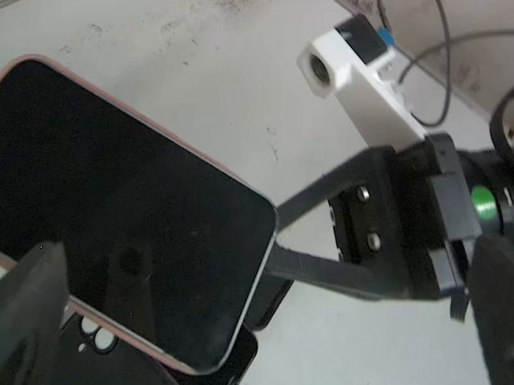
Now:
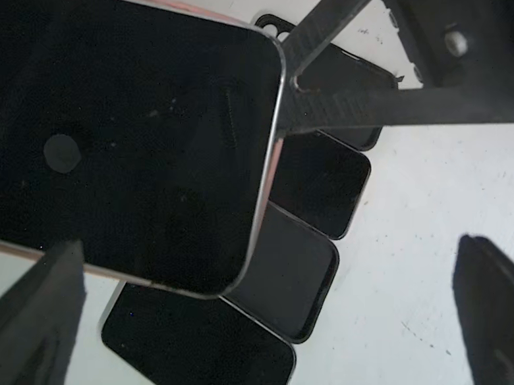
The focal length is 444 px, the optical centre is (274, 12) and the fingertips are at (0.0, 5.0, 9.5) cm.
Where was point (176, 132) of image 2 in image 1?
[203, 251]
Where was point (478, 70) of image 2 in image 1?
[382, 260]
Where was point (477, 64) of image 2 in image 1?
[382, 256]
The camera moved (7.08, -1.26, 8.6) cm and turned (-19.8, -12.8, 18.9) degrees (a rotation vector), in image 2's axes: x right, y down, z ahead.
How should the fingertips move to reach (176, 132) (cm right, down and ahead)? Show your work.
In image 1: (203, 251)
Lens distortion: small
Corrected for the turn = (203, 251) rotated by (19.8, 12.8, -18.9) degrees = (353, 74)
Shift in x = 353 − 176 = 177 px
Pixels from centre = 353 − 274 = 79 px
Depth = (focal length × move right − pixels from centre × move ahead) / shift = (444 × 7.08 − 79 × 8.6) / 177 = (3143.52 − 679.4) / 177 = 2464.12 / 177 = 13.9 cm
Right of the camera ≈ -3.1 cm
Down from the camera ≈ 3.5 cm
Offset = (right, down, depth) − fingertips = (-3.1, 3.5, 13.9) − (0.0, 5.0, 9.5) = (-3.1, -1.5, 4.4) cm
Would the fingertips close on that exact spot? no
